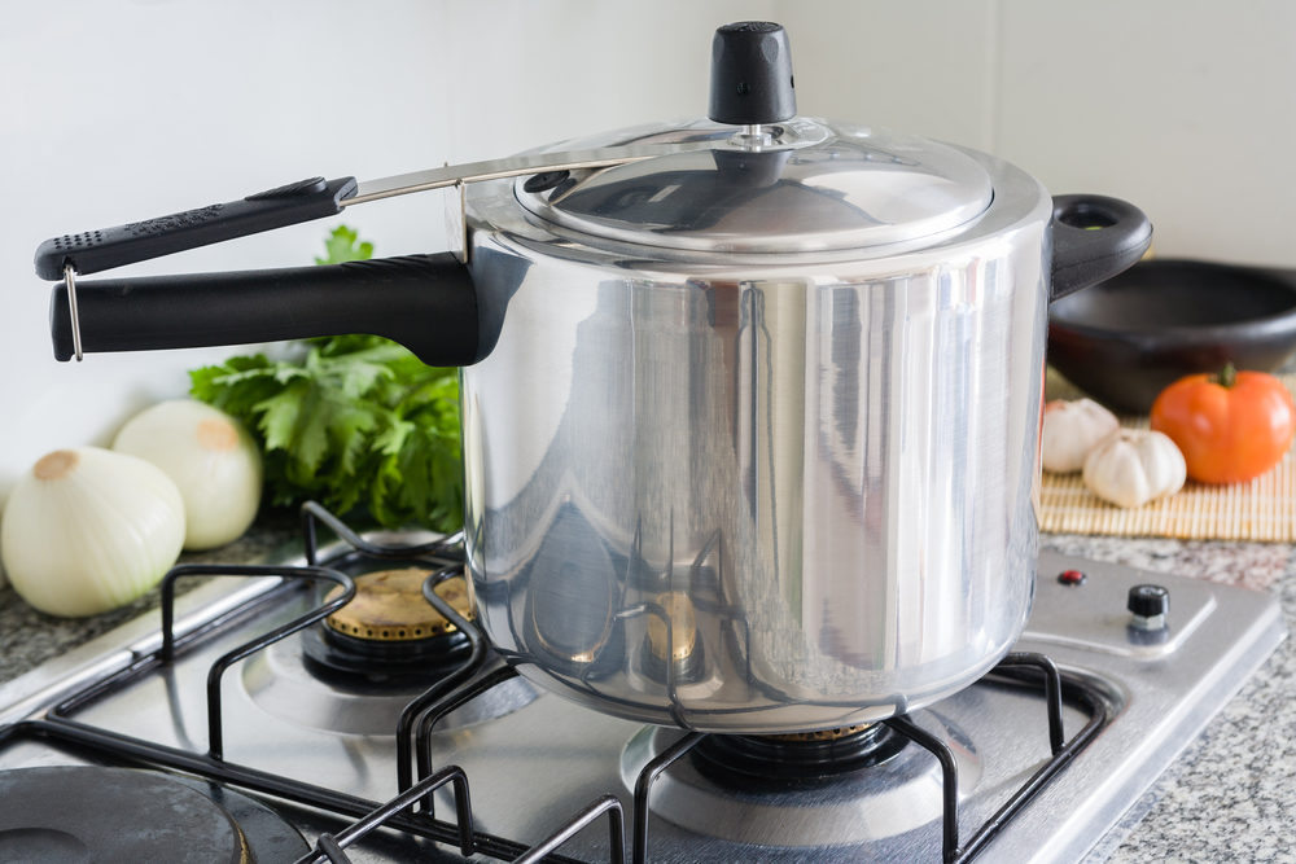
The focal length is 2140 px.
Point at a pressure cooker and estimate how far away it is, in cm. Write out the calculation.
Pixel: (697, 387)
Endpoints: (36, 255), (1032, 465)
Size in pixels = sqrt((1032 - 36)^2 + (465 - 255)^2) = 1018 px
Physical size ≈ 39.2 cm
Distance from the camera = focal length * physical size / size in pixels = 2140 * 39.2 / 1018 = 82.4 cm
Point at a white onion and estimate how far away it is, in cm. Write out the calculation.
Pixel: (200, 465)
Endpoints: (154, 406), (246, 529)
Size in pixels = sqrt((246 - 154)^2 + (529 - 406)^2) = 154 px
Physical size ≈ 8.4 cm
Distance from the camera = focal length * physical size / size in pixels = 2140 * 8.4 / 154 = 116.7 cm
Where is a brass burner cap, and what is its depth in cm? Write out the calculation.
Pixel: (398, 606)
Endpoints: (324, 619), (471, 600)
Size in pixels = sqrt((471 - 324)^2 + (619 - 600)^2) = 148 px
Physical size ≈ 7.2 cm
Distance from the camera = focal length * physical size / size in pixels = 2140 * 7.2 / 148 = 104.1 cm
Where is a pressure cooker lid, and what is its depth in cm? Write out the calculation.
Pixel: (771, 192)
Endpoints: (519, 200), (989, 184)
Size in pixels = sqrt((989 - 519)^2 + (200 - 184)^2) = 470 px
Physical size ≈ 18.3 cm
Distance from the camera = focal length * physical size / size in pixels = 2140 * 18.3 / 470 = 83.3 cm
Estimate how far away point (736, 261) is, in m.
0.791
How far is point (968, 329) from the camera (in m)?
0.811
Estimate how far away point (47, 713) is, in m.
0.992
